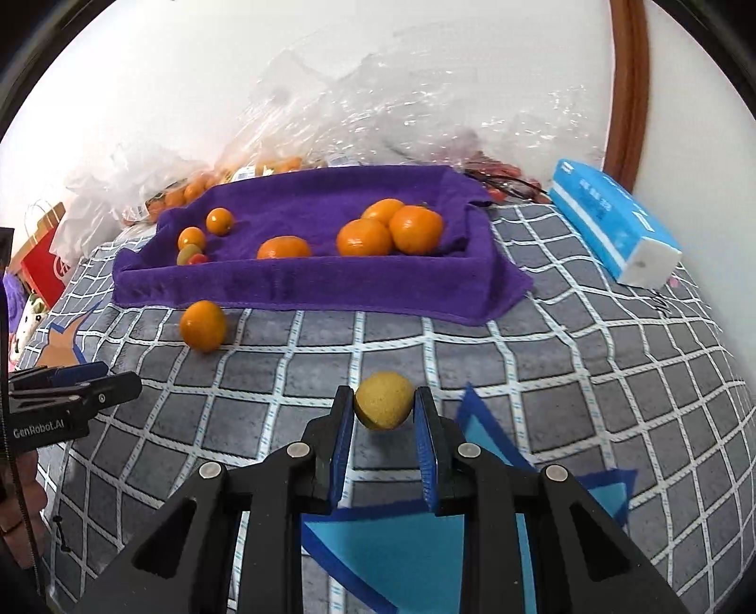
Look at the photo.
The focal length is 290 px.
Q: Give me the width of the small yellow fruit @ 384,397, please. In cm, please. A rough figure will do. Say it as you would aloud.
A: two centimetres
Q: how far between the orange @ 416,226 and the purple towel @ 468,284
In cm, please. A rough figure will do. Say it as you would aloud.
A: six centimetres
Q: Tell me the distance from the viewpoint to the blue tissue pack. In cm, please. A rough figure will do. Say it as you would aloud.
A: seventeen centimetres
